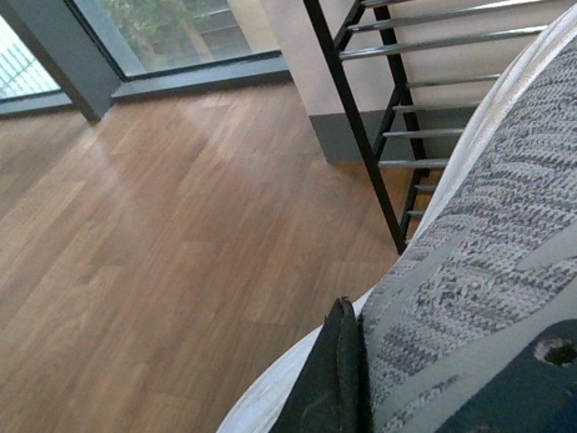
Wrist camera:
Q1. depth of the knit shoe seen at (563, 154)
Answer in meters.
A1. about 0.093 meters

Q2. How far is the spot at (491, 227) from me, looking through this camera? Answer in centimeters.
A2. about 9.1 centimeters

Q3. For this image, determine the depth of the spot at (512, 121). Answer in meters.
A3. about 0.118 meters

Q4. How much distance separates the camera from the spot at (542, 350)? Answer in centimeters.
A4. about 6.3 centimeters

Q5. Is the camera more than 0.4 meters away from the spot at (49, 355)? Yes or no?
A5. yes

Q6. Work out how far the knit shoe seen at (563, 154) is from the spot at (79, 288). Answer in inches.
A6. about 43.2 inches

